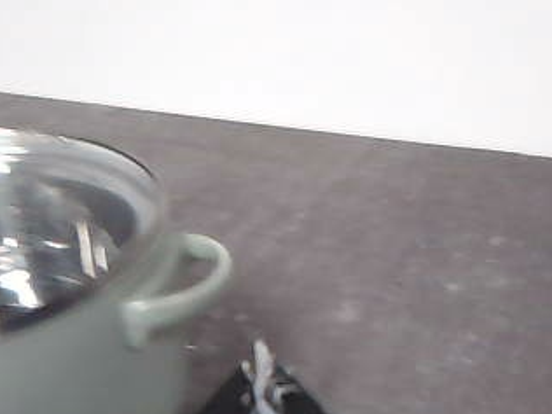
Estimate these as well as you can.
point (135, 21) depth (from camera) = 88cm.
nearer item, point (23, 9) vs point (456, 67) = Point (456, 67).
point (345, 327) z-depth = 53cm.
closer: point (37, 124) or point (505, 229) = Point (505, 229).
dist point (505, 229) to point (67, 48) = 55cm.
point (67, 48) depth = 92cm.
